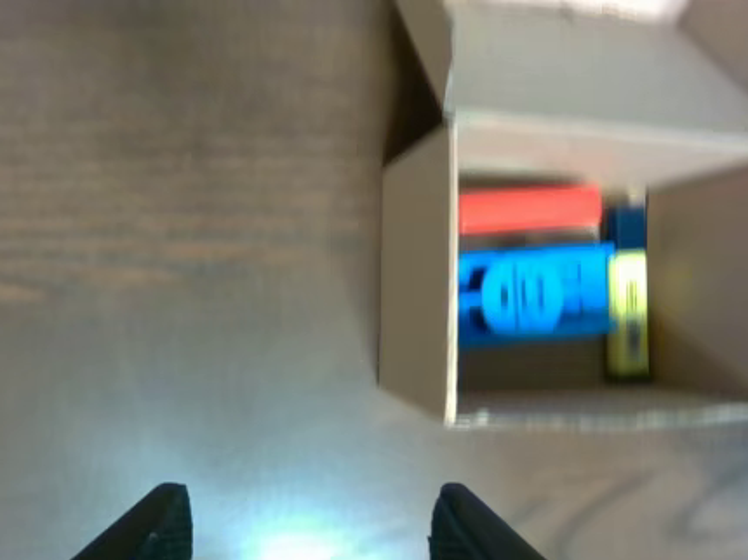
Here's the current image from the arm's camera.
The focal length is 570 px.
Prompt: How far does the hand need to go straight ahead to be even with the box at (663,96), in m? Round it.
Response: 0.24 m.

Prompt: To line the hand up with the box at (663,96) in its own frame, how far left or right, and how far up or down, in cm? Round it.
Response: 19 cm to the right, then 5 cm up.

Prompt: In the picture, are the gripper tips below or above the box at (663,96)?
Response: Below.

